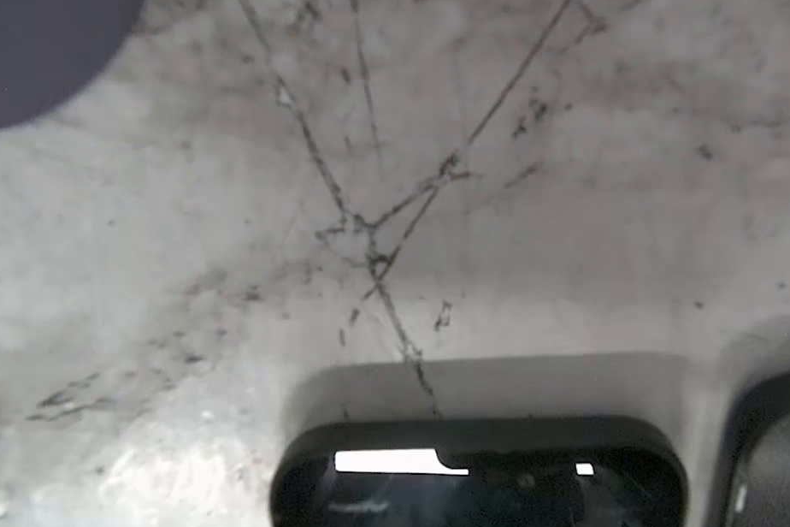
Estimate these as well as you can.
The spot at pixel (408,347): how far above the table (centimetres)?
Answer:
~0.0 centimetres
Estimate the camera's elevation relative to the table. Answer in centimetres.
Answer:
~8.8 centimetres
